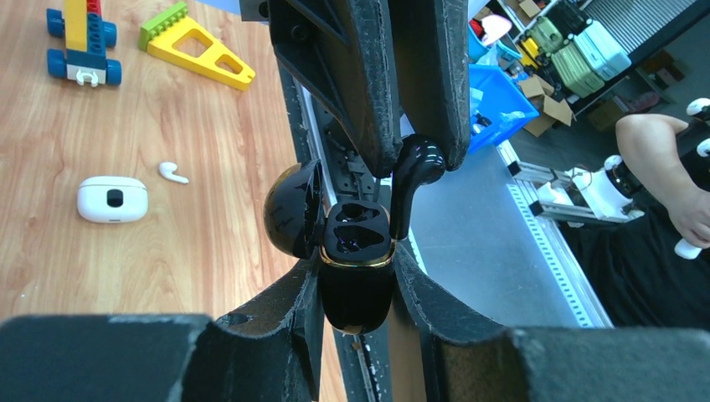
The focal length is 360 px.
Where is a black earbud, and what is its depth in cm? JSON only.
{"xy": [420, 167], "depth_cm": 9.4}
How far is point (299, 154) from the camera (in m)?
0.530
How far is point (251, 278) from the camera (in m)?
0.374
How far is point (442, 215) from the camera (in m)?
0.605
